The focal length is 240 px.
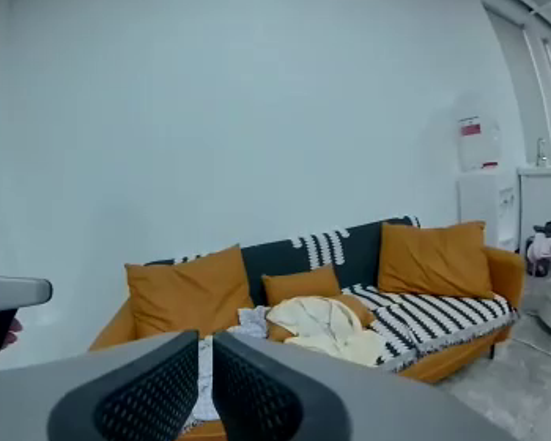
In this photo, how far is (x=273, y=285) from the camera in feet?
3.334

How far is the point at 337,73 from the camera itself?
1.227 metres

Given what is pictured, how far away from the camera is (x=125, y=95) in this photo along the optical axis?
0.941 m

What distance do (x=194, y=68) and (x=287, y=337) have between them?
1.263 metres

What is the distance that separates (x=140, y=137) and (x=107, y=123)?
19.9 cm

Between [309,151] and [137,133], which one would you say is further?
[309,151]

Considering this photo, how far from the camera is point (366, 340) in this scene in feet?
2.452

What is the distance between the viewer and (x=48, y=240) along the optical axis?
87.1 centimetres

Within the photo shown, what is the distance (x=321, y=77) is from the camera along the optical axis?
1.206 metres

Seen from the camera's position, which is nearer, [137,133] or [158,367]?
[158,367]

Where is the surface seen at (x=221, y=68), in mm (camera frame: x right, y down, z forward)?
(-238, -775, 1065)

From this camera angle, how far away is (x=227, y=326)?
852 mm

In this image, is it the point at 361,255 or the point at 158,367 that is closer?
the point at 158,367

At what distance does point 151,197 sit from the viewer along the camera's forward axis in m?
1.027

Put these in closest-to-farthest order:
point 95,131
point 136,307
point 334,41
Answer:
point 136,307, point 95,131, point 334,41

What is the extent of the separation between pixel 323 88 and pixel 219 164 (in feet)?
2.277

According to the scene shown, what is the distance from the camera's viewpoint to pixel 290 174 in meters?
1.202

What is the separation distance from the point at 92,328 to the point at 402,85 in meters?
2.291

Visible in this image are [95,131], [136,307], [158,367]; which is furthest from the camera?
[95,131]

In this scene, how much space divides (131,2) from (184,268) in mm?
1503

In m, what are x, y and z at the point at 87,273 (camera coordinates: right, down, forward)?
(-0.948, 0.285, 0.952)

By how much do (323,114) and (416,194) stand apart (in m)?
0.729

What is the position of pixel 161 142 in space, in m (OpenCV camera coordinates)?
(-0.534, -0.385, 1.018)
